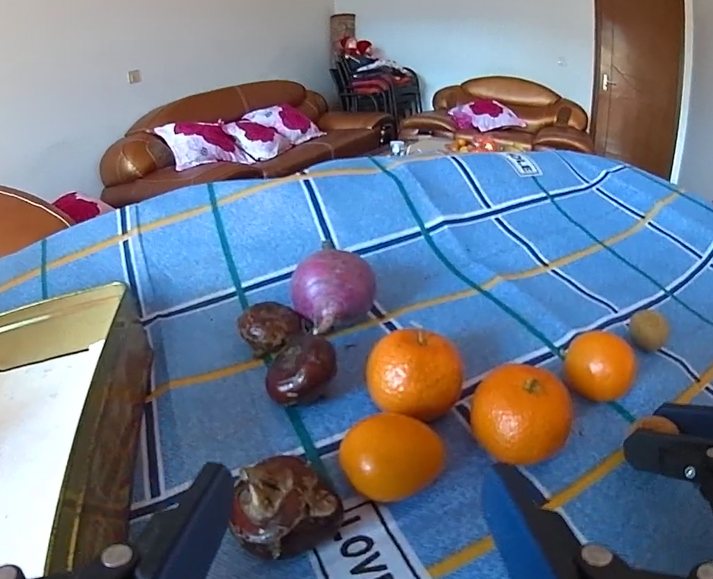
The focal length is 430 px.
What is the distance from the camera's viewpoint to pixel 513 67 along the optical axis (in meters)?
3.450

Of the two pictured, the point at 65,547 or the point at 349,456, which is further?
the point at 349,456

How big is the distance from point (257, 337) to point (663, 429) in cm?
21.5

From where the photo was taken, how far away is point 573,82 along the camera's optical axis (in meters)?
3.282

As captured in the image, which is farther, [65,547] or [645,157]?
[645,157]

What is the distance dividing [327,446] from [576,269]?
254 millimetres

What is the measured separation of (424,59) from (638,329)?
167.76 inches

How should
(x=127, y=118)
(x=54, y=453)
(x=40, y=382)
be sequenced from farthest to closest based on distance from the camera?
(x=127, y=118)
(x=40, y=382)
(x=54, y=453)

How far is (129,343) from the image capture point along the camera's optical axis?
21.3 centimetres

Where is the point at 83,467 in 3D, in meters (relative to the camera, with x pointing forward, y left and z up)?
(0.127, 0.105, -0.063)

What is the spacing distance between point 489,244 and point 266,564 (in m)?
0.297

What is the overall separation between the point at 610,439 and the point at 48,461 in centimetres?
29.7

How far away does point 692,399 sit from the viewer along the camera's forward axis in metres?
0.191

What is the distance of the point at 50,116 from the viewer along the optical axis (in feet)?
6.032

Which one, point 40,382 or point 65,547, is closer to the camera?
point 65,547

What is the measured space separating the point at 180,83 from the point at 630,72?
380.8 cm

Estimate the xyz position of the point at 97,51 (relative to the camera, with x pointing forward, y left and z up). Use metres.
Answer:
(1.967, 1.545, 1.543)

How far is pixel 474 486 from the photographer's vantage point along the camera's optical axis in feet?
0.537

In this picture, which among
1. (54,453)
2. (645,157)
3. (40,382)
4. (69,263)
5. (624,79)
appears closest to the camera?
(54,453)

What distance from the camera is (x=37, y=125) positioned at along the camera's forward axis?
5.841 feet

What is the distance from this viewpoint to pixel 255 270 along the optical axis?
314 mm

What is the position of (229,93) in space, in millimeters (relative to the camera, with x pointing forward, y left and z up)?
(2757, 892, 1443)

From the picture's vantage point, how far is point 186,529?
0.247 ft
